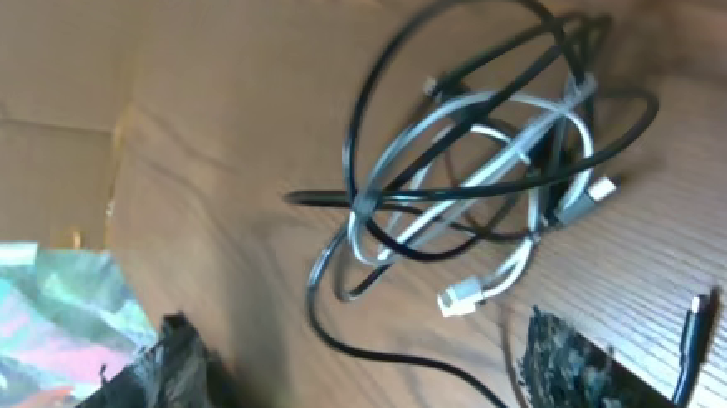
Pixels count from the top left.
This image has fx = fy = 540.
Which direction, left or right, aligns the end effector with the small white plug at <460, 299>? Return JSON.
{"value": "right"}
What's the range from the camera to the small white plug at <460, 299>? Give it in centimetres. Round it. Return JSON.
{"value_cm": 33}
